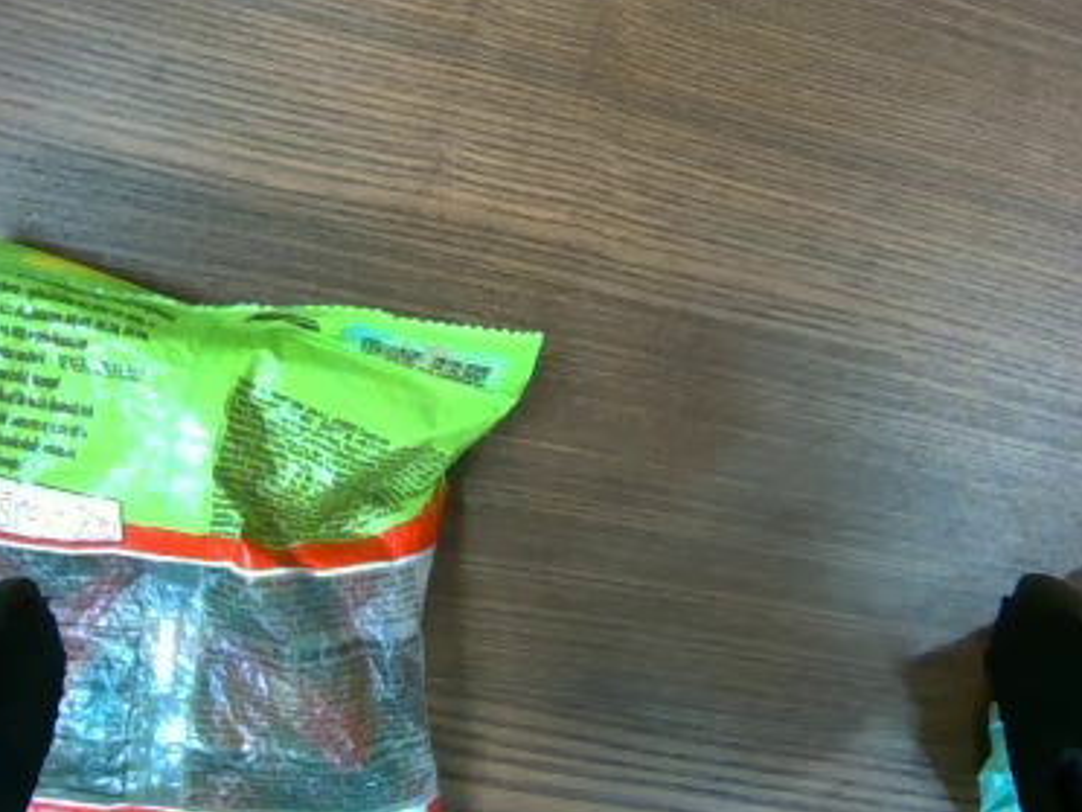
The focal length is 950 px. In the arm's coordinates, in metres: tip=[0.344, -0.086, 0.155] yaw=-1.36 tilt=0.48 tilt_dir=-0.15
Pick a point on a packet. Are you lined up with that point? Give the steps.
Packet: at (190, 452)
Going straight down, the gripper lands at: (424, 427)
Error right in the picture ≈ -0.053 m
Error up in the picture ≈ -0.004 m
Picture right, in the arm's axes = (cos(yaw), sin(yaw)) = (cos(-1.36), sin(-1.36)) = (0.209, -0.978)
Picture up, in the arm's axes = (-sin(yaw), cos(yaw)) = (0.978, 0.209)
Move = error right × picture right + error up × picture up = -0.053 × (0.209, -0.978) + (-0.004) × (0.978, 0.209) = (-0.015, 0.051) m
Target = tip + move = (0.344, -0.086) + (-0.015, 0.051) = (0.329, -0.035) m
Distance to move = √((-0.015)² + 0.051²) = 0.053 m
Lined up (within 0.02 m)? 0.053 ≥ 0.02, so no
